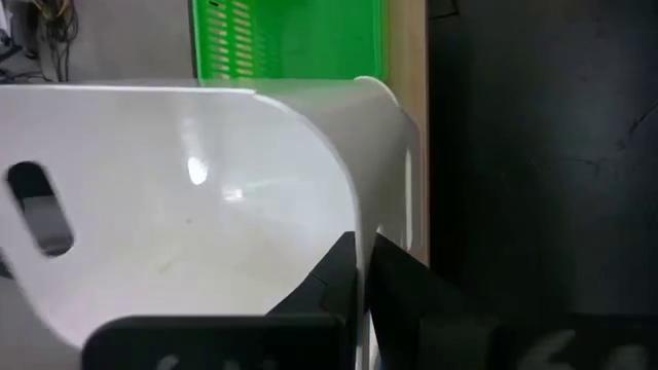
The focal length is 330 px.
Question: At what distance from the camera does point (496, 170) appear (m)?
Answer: 0.356 m

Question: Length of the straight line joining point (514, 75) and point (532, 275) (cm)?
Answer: 21.1 cm

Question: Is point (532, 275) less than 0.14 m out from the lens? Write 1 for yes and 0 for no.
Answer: 0

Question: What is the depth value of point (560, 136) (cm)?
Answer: 32.5 cm

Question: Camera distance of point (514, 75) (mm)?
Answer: 338 mm

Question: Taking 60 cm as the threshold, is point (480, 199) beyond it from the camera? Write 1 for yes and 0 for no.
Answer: 0

